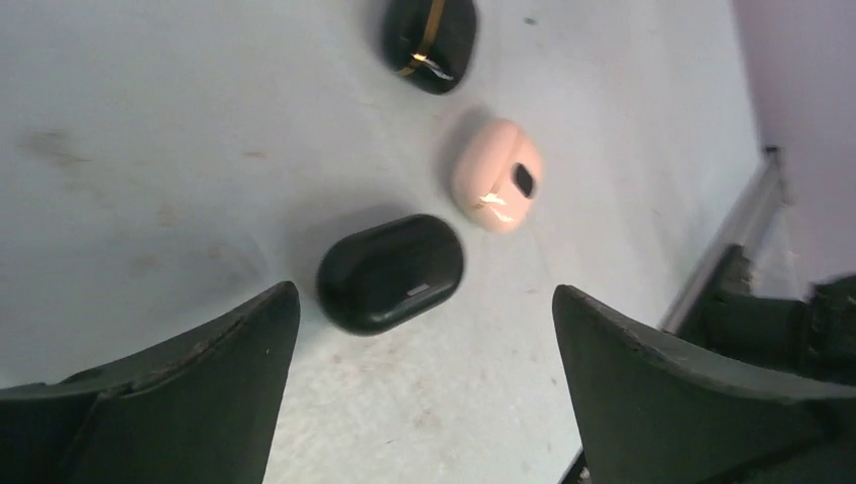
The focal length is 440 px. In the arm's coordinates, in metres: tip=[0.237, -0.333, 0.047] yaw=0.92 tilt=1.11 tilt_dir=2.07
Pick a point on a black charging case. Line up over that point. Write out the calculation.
Black charging case: at (391, 272)
Where the gripper would land: (398, 293)
Error right in the picture ~ -0.003 m
Error up in the picture ~ 0.008 m
Picture right, in the arm's axes = (cos(yaw), sin(yaw)) = (cos(0.92), sin(0.92)) = (0.606, 0.796)
Picture up, in the arm's axes = (-sin(yaw), cos(yaw)) = (-0.796, 0.606)
Move = error right * picture right + error up * picture up = -0.003 * (0.606, 0.796) + 0.008 * (-0.796, 0.606) = (-0.008, 0.002) m
Target = tip + move = (0.237, -0.333) + (-0.008, 0.002) = (0.229, -0.331) m
Length of the move = sqrt((-0.008)**2 + 0.002**2) = 0.008 m
Lined up already (within 0.02 m)? 0.008 < 0.02, so yes
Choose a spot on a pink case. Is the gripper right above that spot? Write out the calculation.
Pink case: at (498, 170)
Where the gripper would land: (398, 293)
Error right in the picture ~ 0.055 m
Error up in the picture ~ 0.055 m
Picture right, in the arm's axes = (cos(yaw), sin(yaw)) = (cos(0.92), sin(0.92)) = (0.606, 0.796)
Picture up, in the arm's axes = (-sin(yaw), cos(yaw)) = (-0.796, 0.606)
Move = error right * picture right + error up * picture up = 0.055 * (0.606, 0.796) + 0.055 * (-0.796, 0.606) = (-0.010, 0.077) m
Target = tip + move = (0.237, -0.333) + (-0.010, 0.077) = (0.227, -0.256) m
Length of the move = sqrt((-0.010)**2 + 0.077**2) = 0.078 m
Lined up (within 0.02 m)? 0.078 >= 0.02, so no
